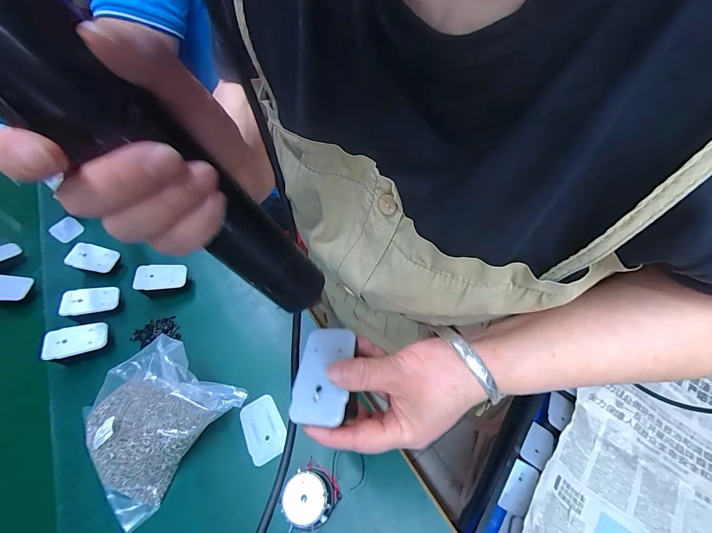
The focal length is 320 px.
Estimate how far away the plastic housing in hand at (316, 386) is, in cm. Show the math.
Edge pixels: (331, 328), (316, 426)
Real span ≈ 7.5 cm
Span in the image = sqrt((331 - 316)^2 + (426 - 328)^2) = 99 px
Depth = focal length * real span / span in the image = 320 * 7.5 / 99 = 24.2 cm
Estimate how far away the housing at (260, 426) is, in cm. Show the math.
Edge pixels: (250, 402), (275, 457)
Real span ≈ 7.3 cm
Span in the image = sqrt((275 - 250)^2 + (457 - 402)^2) = 60 px
Depth = focal length * real span / span in the image = 320 * 7.3 / 60 = 38.9 cm
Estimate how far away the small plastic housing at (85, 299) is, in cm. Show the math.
Edge pixels: (59, 304), (119, 299)
Real span ≈ 9.2 cm
Span in the image = sqrt((119 - 59)^2 + (304 - 299)^2) = 60 px
Depth = focal length * real span / span in the image = 320 * 9.2 / 60 = 49.1 cm
